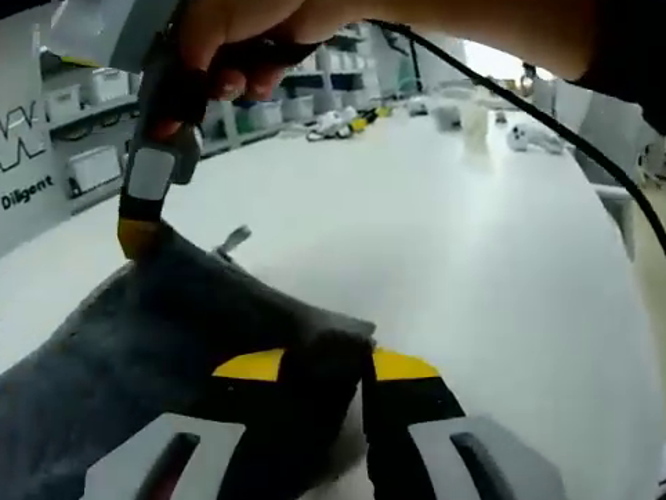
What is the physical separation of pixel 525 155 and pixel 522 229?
0.336m

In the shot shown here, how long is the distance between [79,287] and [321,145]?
0.738 meters

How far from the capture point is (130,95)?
4.715 feet

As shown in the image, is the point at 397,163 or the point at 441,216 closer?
the point at 441,216

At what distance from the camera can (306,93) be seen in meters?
3.641

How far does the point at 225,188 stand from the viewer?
1.824 feet

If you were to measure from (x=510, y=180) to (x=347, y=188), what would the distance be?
25.1 centimetres

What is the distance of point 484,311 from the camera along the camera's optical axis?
17.3cm

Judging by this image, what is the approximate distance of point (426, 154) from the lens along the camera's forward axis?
1.829 ft

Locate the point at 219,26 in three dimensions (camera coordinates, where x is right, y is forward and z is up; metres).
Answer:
(-0.050, 0.094, 0.097)

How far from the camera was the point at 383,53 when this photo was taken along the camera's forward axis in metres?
4.537

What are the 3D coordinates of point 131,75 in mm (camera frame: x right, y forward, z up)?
(-1425, 1428, 1200)

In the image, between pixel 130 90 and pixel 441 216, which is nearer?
pixel 441 216

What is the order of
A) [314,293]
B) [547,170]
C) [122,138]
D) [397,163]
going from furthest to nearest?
[122,138], [397,163], [547,170], [314,293]

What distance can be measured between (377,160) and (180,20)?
0.501 meters

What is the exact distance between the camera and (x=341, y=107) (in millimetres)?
3728

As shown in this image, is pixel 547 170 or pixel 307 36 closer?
pixel 307 36

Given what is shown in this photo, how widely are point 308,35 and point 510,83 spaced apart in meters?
3.939

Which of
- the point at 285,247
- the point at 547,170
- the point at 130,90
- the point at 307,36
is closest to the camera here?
the point at 307,36

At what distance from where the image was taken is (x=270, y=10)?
95mm

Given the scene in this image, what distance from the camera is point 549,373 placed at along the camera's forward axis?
117 millimetres

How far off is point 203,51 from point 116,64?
0.138 ft

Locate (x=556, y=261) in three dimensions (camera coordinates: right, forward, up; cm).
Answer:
(18.9, 19.5, -1.5)
